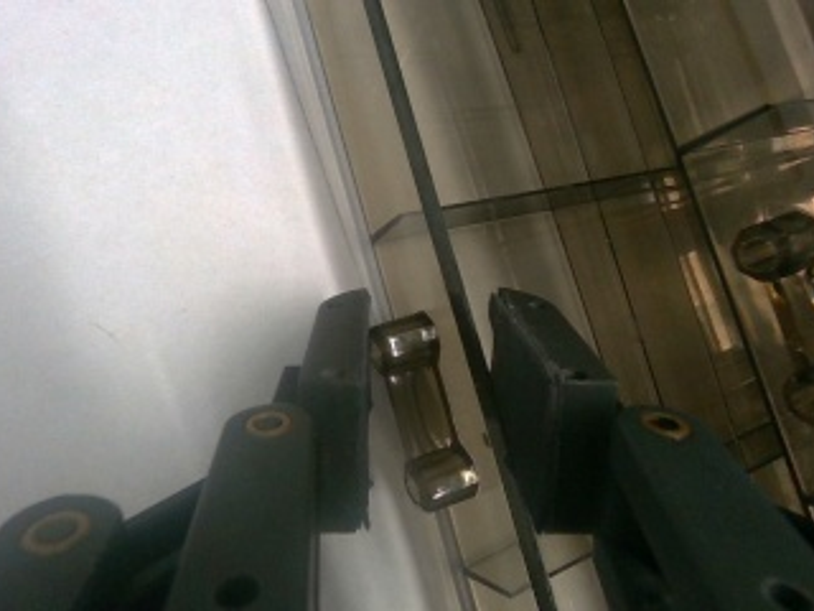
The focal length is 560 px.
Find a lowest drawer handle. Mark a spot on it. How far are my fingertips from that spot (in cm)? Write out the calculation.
Where the fingertips would meet: pixel (426, 337), depth ≈ 11.2 cm
Lowest drawer handle: pixel (441, 477), depth ≈ 8.4 cm
Forward = object depth - fingertip depth = 8.4 - 11.2 = -2.8 cm
Right of the fingertips ≈ 0.0 cm
Down from the fingertips ≈ 2.0 cm
Straight-line distance = √(forward² + right² + down²) = √((-2.8)² + 0.0² + 2.0²) = 3.4 cm
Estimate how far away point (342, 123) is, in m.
0.108
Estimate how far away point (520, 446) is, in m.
0.081
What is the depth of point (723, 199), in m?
0.103
